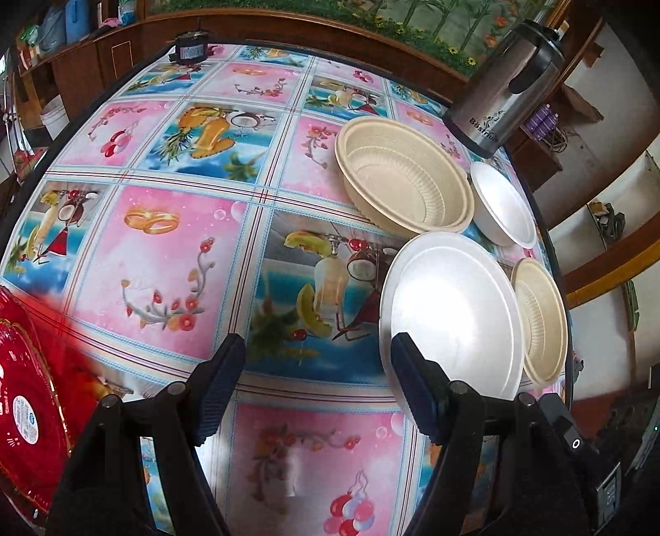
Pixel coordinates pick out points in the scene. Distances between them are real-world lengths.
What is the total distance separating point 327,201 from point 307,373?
14.7 centimetres

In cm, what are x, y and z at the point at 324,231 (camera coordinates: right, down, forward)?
(0.6, -3.3, 21.0)

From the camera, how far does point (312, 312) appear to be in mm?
181

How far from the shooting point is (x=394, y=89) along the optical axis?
15.13 inches

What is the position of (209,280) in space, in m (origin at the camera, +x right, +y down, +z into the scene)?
(-0.077, 0.008, 0.171)

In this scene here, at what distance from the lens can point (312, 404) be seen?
0.510ft

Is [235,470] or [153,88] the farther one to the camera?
[153,88]

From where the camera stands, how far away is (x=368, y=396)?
16.6 centimetres

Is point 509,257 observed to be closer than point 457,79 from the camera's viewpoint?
Yes

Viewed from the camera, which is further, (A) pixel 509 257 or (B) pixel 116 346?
(A) pixel 509 257

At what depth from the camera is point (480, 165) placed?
0.27m

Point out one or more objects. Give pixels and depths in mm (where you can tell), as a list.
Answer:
- large white foam plate (451,317): 192 mm
- wide ribbed beige bowl (402,190): 256 mm
- scalloped red glass plates (24,396)
- small white foam bowl (503,210): 289 mm
- table (173,256): 170 mm
- tall steel thermos jug (500,83)

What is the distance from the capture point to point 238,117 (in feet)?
0.81

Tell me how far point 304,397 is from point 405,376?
3.41 inches

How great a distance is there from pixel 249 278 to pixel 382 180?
172 mm

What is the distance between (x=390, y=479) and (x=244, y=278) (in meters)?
0.19

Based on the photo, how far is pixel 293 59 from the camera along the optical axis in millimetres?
348

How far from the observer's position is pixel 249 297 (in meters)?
0.17
